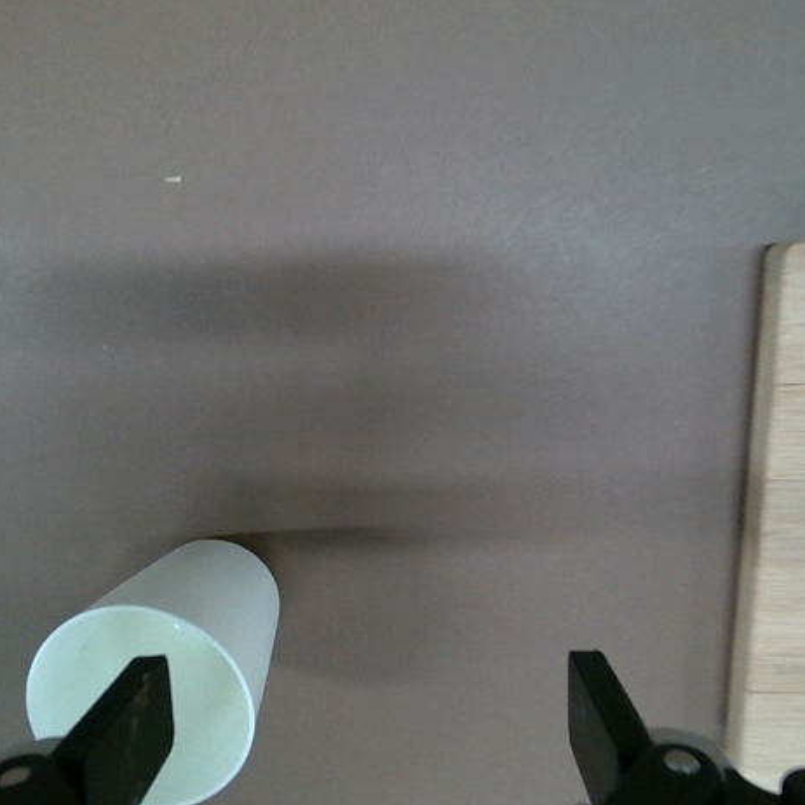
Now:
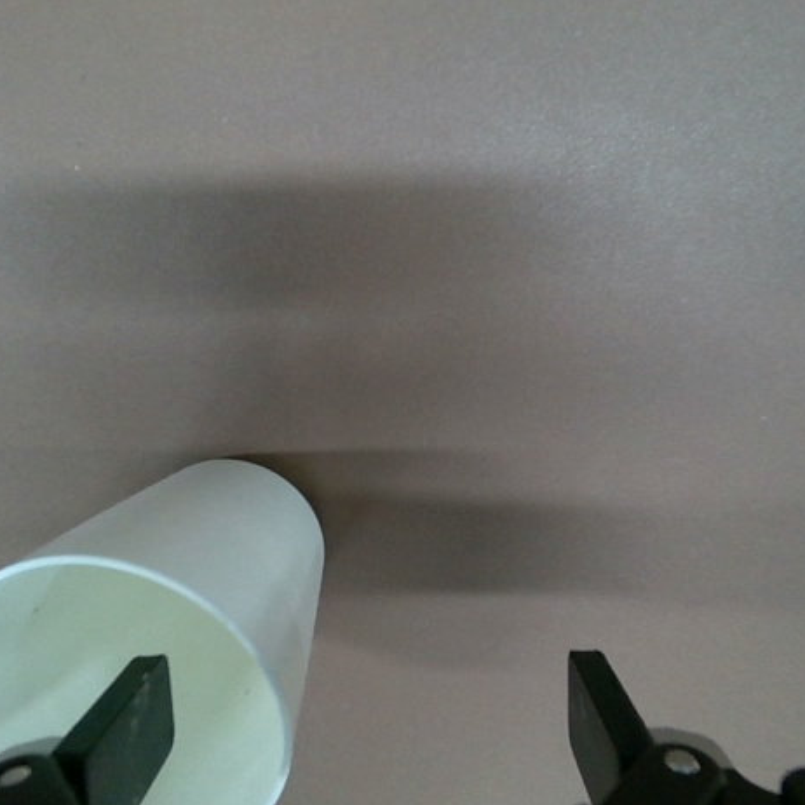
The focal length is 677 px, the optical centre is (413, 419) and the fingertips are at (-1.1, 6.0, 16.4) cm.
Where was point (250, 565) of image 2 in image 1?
[231, 609]
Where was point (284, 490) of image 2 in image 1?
[254, 561]
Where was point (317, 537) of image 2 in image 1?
[275, 595]
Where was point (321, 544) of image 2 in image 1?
[278, 599]
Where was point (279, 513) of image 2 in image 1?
[250, 577]
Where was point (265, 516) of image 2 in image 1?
[241, 579]
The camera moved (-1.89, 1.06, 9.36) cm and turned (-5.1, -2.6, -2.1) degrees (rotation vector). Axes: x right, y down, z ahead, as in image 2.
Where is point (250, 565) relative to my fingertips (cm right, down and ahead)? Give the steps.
Same point in image 1: (231, 609)
Lens distortion: small
Corrected for the turn = (231, 609) rotated by (5.1, 2.6, 2.1) degrees = (261, 538)
Shift in y = 538 − 565 = -27 px
Pixels from centre = 538 − 419 = 119 px
Depth = (focal length × move down − pixels from centre × move ahead) ÷ shift = (677 × 1.06 − 119 × 9.36) ÷ (-27) = (717.62 − 1113.84) ÷ (-27) = -396.22 ÷ (-27) = 14.7 cm
Right of the camera = (x − centre x) × depth ÷ focal length = (250 − 413) × 14.7 ÷ 677 = -3.5 cm
Down from the camera = (y − centre y) × depth ÷ focal length = (565 − 419) × 14.7 ÷ 677 = 3.2 cm
Offset = (right, down, depth) − fingertips = (-3.5, 3.2, 14.7) − (-1.1, 6.0, 16.4) = (-2.4, -2.8, -1.7) cm
Between the fingers? no
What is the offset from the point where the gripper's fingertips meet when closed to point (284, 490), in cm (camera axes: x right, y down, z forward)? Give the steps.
Same point in image 1: (254, 561)
Lens distortion: small
Corrected for the turn = (254, 561) rotated by (5.1, 2.6, 2.1) degrees = (284, 493)
Shift in y = 493 − 490 = 3 px, too small to triangulate
Depth by eye ≈ 19.5 cm
Right of the camera = (x − centre x) × depth ÷ focal length = (284 − 413) × 19.5 ÷ 677 = -3.7 cm
Down from the camera = (y − centre y) × depth ÷ focal length = (490 − 419) × 19.5 ÷ 677 = 2.0 cm
Offset = (right, down, depth) − fingertips = (-3.7, 2.0, 19.5) − (-1.1, 6.0, 16.4) = (-2.6, -4.0, 3.1) cm
Between the fingers? no
